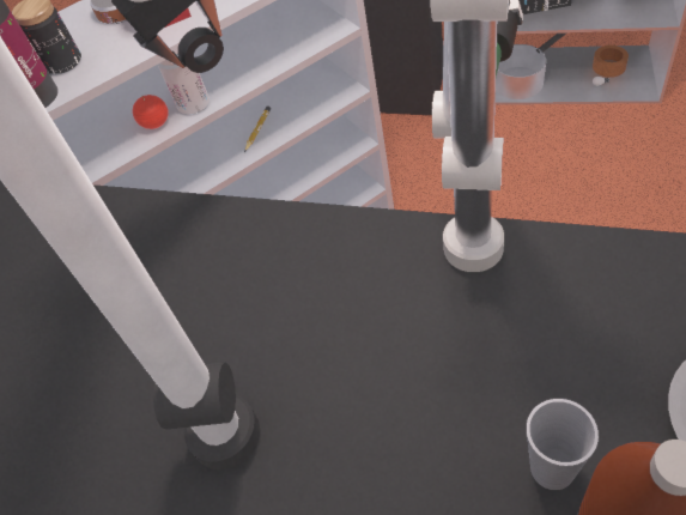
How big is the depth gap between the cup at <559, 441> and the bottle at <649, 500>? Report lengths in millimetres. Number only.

286

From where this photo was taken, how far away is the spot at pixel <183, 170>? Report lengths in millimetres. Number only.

1525

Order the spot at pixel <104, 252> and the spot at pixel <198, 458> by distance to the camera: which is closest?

spot at pixel <104, 252>

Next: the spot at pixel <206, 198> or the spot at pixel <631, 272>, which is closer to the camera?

spot at pixel <631, 272>

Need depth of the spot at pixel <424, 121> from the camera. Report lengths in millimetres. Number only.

2267

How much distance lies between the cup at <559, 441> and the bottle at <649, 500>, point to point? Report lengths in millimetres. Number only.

291

